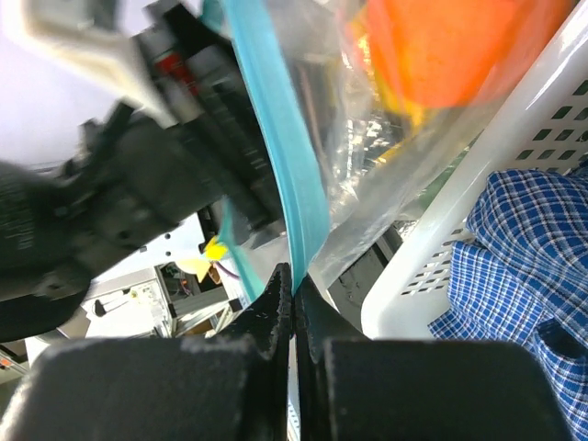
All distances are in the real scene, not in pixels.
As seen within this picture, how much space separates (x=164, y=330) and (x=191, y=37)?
2.491 metres

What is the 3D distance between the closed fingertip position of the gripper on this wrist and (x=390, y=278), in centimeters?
9.7

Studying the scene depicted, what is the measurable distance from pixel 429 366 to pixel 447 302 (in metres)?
0.245

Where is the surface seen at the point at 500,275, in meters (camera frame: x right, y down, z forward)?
(0.107, 0.027, 0.188)

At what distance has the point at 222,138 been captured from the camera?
0.502 ft

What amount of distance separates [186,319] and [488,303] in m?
2.224

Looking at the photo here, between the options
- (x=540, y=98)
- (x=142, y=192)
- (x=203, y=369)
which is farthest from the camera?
(x=142, y=192)

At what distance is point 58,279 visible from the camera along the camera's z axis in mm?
155

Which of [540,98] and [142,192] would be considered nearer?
[540,98]

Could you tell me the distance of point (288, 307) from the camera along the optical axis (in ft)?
0.330

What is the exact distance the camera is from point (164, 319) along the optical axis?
227.4cm

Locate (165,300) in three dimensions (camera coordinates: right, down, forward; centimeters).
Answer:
(-78.9, 45.7, 214.6)

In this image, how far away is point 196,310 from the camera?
7.150 ft

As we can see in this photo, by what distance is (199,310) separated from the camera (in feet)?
7.203

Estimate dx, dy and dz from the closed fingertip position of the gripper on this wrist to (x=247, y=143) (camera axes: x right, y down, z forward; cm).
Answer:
(-1.9, -5.3, 0.2)

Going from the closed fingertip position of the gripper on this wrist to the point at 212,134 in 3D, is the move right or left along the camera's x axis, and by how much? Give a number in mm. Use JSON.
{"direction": "left", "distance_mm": 34}

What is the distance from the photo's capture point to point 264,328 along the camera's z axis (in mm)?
84

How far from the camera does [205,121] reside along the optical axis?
148 millimetres

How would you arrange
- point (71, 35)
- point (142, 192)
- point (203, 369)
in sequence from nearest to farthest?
point (203, 369), point (71, 35), point (142, 192)

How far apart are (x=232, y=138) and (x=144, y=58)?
44mm

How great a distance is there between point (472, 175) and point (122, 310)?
2.994m

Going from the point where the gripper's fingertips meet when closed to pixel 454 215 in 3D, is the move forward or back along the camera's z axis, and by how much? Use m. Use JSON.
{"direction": "forward", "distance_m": 0.028}

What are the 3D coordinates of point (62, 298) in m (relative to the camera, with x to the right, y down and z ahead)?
(-0.108, 0.034, 0.164)

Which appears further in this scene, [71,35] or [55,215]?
[55,215]

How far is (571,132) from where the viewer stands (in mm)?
151

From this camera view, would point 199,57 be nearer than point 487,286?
Yes

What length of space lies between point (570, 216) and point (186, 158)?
149mm
